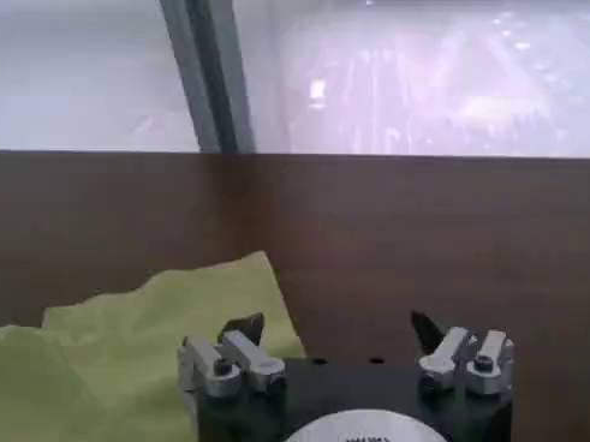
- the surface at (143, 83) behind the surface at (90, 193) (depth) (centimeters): 20.5
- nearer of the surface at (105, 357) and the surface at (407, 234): surface at (105, 357)
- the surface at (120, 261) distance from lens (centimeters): 31.6
